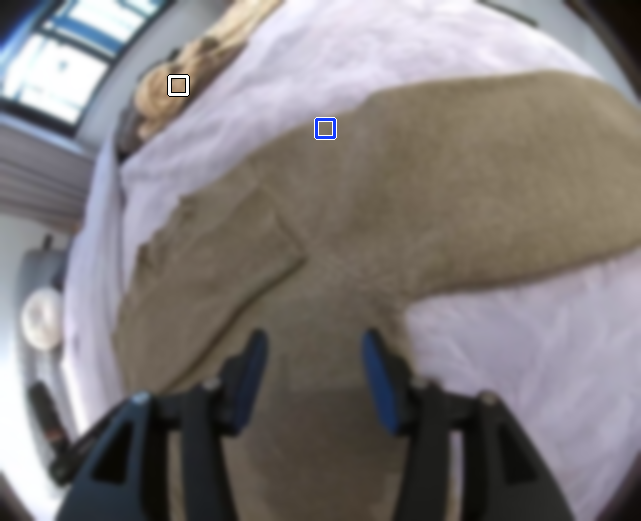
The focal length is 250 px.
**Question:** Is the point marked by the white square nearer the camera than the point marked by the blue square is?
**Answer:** no

